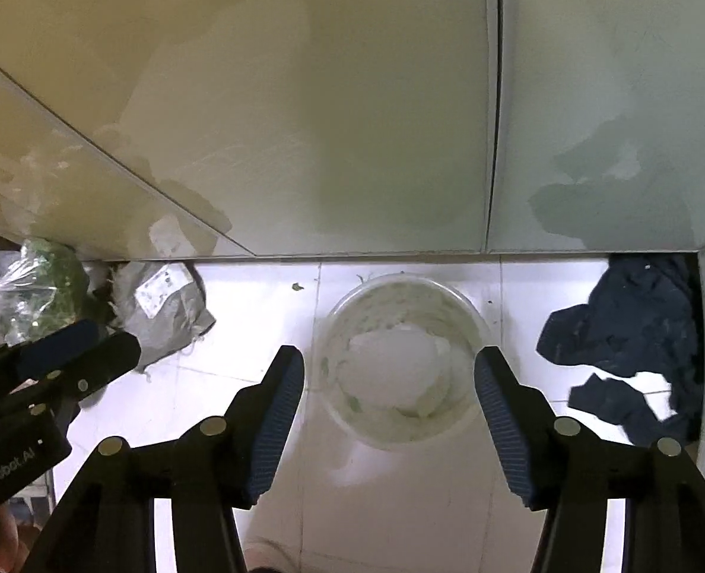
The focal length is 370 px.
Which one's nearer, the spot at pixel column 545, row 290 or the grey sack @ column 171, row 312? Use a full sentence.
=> Out of the spot at pixel column 545, row 290 and the grey sack @ column 171, row 312, closest to the camera is the spot at pixel column 545, row 290.
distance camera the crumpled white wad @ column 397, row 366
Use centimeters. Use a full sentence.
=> The camera's distance to the crumpled white wad @ column 397, row 366 comes out to 45.1cm.
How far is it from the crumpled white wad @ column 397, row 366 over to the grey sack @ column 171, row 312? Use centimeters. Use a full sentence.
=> Measured point to point, the crumpled white wad @ column 397, row 366 and the grey sack @ column 171, row 312 are 40.4cm apart.
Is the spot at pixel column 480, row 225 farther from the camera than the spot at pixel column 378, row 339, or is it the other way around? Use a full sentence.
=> Out of the spot at pixel column 480, row 225 and the spot at pixel column 378, row 339, the one further from the camera is the spot at pixel column 378, row 339.
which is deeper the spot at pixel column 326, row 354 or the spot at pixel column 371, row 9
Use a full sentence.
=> Of the pair the spot at pixel column 326, row 354 and the spot at pixel column 371, row 9, the one farther out is the spot at pixel column 326, row 354.
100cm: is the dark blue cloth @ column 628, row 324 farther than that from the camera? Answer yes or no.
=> No
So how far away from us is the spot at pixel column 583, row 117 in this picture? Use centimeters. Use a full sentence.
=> The range from the camera to the spot at pixel column 583, row 117 is 17.5cm.
